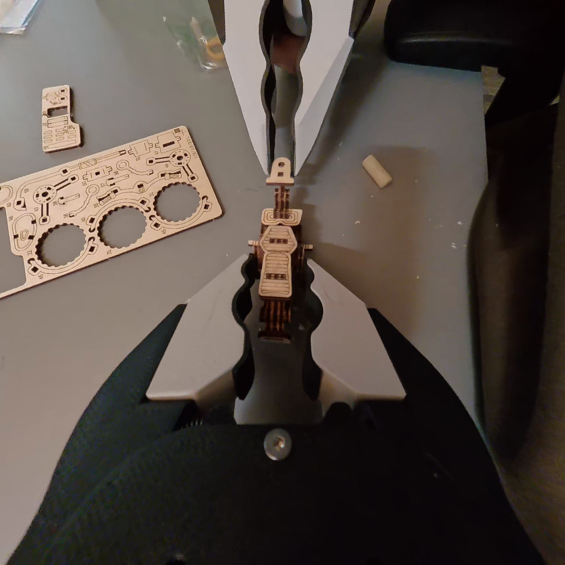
Query: Depth to the point at (248, 235), please. Answer in cm.
Result: 17.0cm
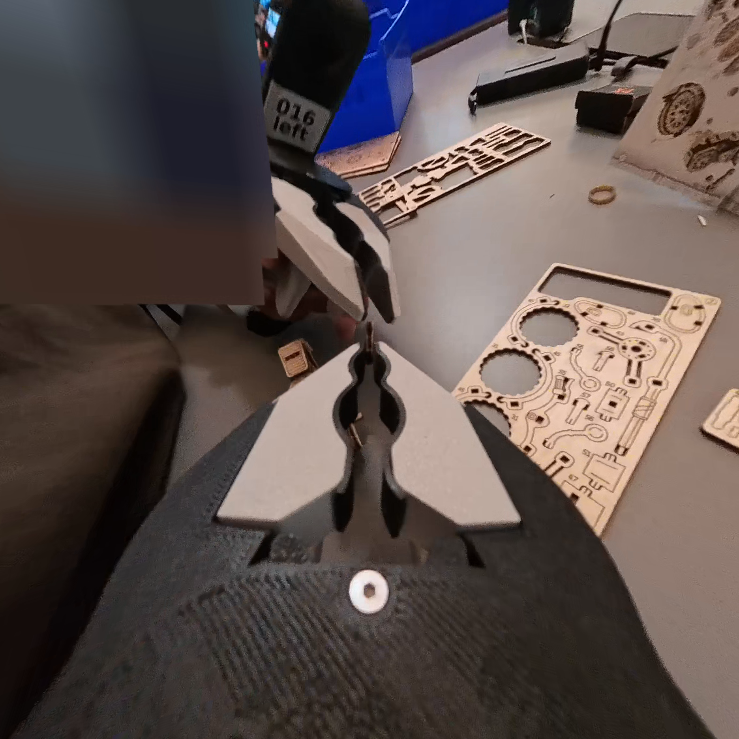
Query: Depth to the point at (386, 167), please. Answer in cm.
Result: 40.5cm
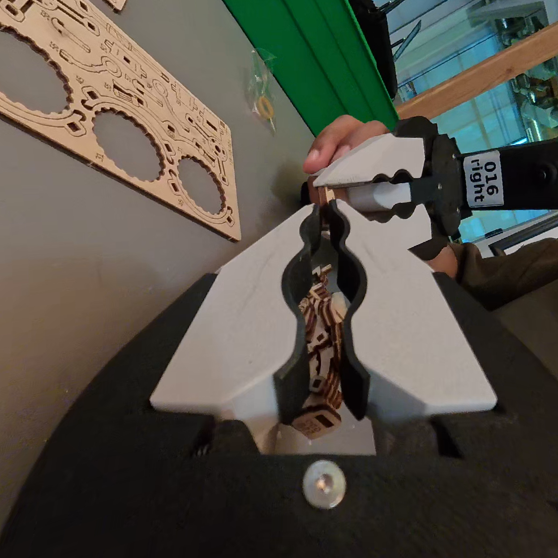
Query: Depth to the point at (295, 508), please. Answer in cm.
Result: 5.2cm
